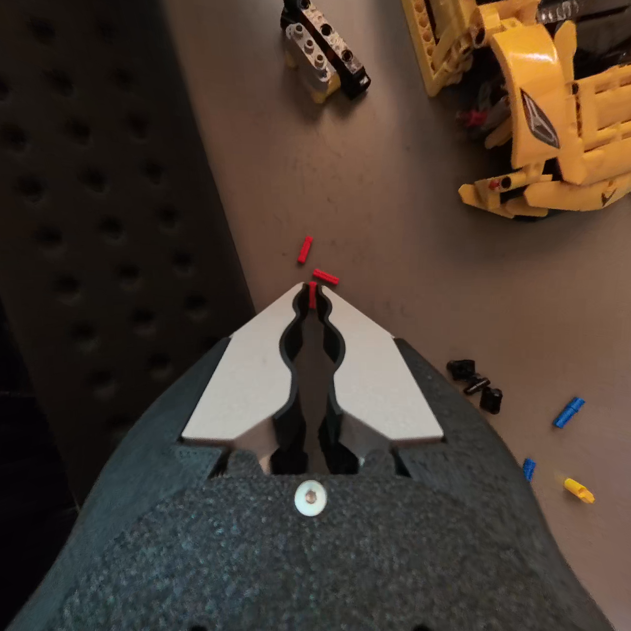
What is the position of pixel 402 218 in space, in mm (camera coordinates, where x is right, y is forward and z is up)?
(52, 159, 59)

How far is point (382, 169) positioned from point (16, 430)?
242mm

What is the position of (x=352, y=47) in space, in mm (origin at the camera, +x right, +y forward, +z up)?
(21, 153, 155)

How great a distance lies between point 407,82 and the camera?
0.157 m

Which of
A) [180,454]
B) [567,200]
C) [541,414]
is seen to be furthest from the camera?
[541,414]

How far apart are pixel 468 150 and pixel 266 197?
0.127 metres

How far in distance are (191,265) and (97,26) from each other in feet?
0.368

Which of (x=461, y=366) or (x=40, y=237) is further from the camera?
(x=461, y=366)

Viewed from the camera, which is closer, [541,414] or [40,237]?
[40,237]

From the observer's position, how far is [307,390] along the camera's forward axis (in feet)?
0.510

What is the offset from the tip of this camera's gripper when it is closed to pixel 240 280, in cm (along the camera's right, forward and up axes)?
(-3.9, -1.1, 0.3)

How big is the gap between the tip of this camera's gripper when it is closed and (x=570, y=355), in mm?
174

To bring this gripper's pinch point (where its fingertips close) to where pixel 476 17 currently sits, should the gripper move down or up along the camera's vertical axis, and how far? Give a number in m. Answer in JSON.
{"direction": "up", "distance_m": 0.117}

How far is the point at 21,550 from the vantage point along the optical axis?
0.137 meters

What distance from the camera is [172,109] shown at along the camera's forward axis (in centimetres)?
12.8

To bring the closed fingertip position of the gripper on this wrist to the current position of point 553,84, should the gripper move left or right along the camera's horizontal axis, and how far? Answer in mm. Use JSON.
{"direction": "right", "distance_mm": 103}

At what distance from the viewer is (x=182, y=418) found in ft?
0.224

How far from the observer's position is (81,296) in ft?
0.382

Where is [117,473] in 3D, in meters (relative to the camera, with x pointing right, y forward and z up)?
(-0.043, 0.057, -0.034)

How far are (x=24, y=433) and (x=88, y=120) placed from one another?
0.514 feet

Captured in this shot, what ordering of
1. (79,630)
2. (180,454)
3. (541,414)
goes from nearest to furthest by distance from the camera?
(79,630) < (180,454) < (541,414)

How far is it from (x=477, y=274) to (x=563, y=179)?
0.058 meters

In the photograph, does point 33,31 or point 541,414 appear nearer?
point 33,31

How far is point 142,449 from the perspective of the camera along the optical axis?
6.2 centimetres

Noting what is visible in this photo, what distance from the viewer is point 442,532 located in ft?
0.148

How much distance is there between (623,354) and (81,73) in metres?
0.343

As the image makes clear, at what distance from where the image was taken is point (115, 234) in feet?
0.392
